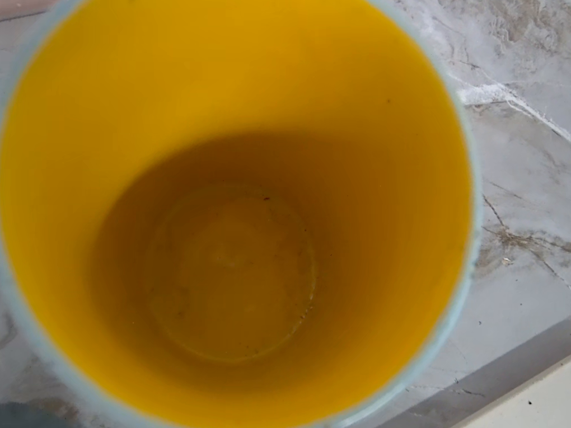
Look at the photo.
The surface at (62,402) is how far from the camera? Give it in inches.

6.7

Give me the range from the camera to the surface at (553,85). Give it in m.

0.285

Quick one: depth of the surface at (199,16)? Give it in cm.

8.0

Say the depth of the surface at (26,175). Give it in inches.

2.5

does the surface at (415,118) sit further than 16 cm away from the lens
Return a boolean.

false

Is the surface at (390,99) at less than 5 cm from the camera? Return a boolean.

false

